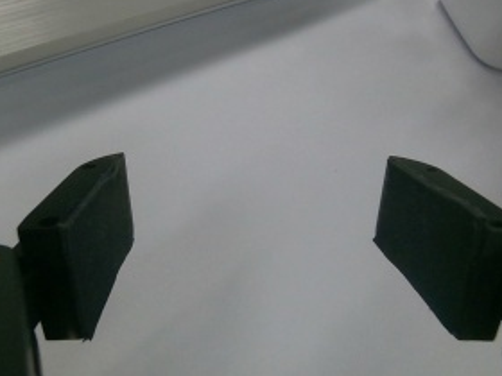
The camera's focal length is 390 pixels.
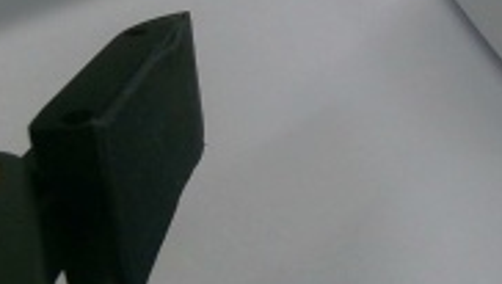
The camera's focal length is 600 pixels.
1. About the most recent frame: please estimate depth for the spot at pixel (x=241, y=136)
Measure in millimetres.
About 194 mm.
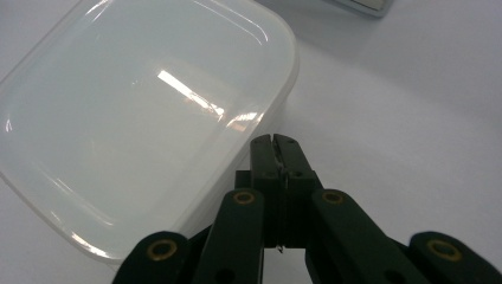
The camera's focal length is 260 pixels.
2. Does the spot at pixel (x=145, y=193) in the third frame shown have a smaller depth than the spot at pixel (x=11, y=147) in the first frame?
Yes.
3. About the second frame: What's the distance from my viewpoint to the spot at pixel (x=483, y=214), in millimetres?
About 188 mm.
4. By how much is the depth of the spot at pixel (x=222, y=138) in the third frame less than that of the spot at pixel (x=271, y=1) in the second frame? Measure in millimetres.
54 mm.
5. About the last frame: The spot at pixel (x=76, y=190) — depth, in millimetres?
About 163 mm.
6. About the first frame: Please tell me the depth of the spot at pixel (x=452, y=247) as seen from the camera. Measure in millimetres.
About 84 mm.
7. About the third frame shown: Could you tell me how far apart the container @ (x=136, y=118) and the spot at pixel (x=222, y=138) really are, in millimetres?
About 61 mm.
